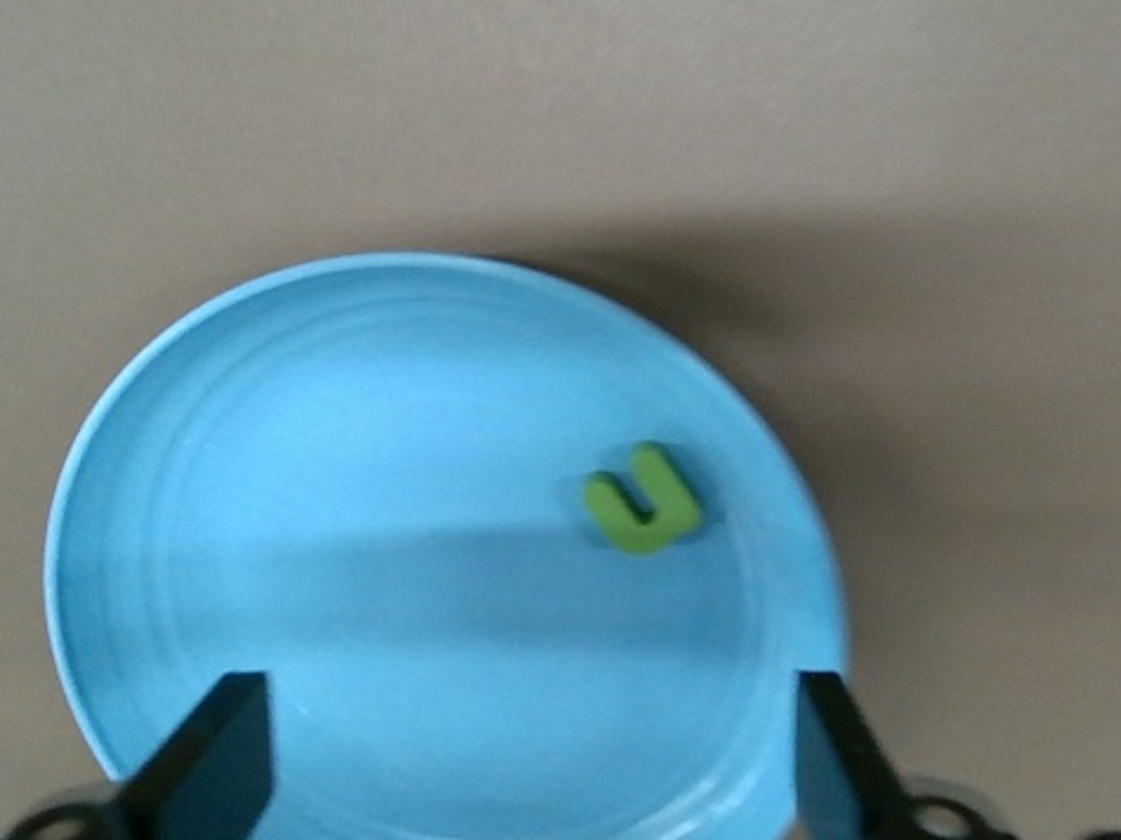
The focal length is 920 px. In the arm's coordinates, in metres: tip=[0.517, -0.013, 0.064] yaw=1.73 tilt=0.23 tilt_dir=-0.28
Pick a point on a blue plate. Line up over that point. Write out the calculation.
Blue plate: at (319, 491)
Going straight down, the gripper lands at: (577, 516)
Offset right in the image ~ -0.067 m
Offset up in the image ~ 0.005 m
Image right, in the arm's axes = (cos(yaw), sin(yaw)) = (cos(1.73), sin(1.73)) = (-0.159, 0.987)
Image up, in the arm's axes = (-sin(yaw), cos(yaw)) = (-0.987, -0.159)
Move = offset right * image right + offset up * image up = -0.067 * (-0.159, 0.987) + 0.005 * (-0.987, -0.159) = (0.006, -0.067) m
New position = tip + move = (0.517, -0.013) + (0.006, -0.067) = (0.523, -0.080) m
Length of the move = sqrt(0.006**2 + (-0.067)**2) = 0.067 m
Lined up already (within 0.02 m)? 0.067 >= 0.02, so no
